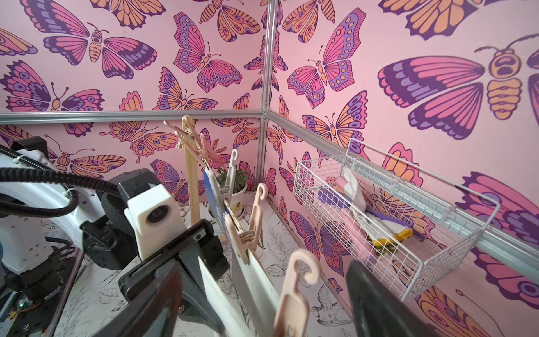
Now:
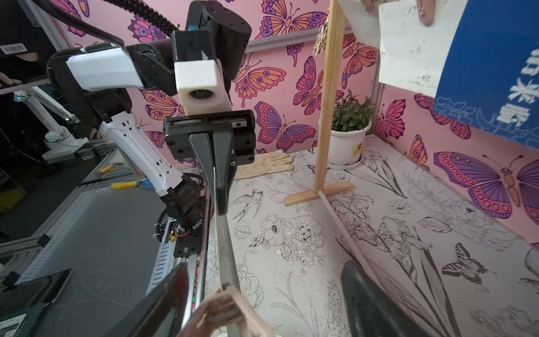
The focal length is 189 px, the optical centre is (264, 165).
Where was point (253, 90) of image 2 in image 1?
[149, 149]
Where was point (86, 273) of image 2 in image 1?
out of view
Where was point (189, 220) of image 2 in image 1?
[42, 289]
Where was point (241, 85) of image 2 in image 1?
[136, 144]
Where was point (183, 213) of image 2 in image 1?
[27, 285]
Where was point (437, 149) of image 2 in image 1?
[290, 209]
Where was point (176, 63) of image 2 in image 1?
moved
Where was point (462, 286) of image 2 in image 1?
hidden
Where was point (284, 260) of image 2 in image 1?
hidden
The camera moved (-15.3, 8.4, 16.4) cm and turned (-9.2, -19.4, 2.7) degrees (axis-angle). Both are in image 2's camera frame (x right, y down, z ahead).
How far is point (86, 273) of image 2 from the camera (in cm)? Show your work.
Match in image 1: out of view, so can't triangulate
Depth ≈ 49.3 cm
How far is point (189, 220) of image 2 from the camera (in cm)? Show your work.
Match in image 1: (42, 289)
Lens distortion: small, but non-square pixels can throw off triangulation
Depth ≈ 53.2 cm
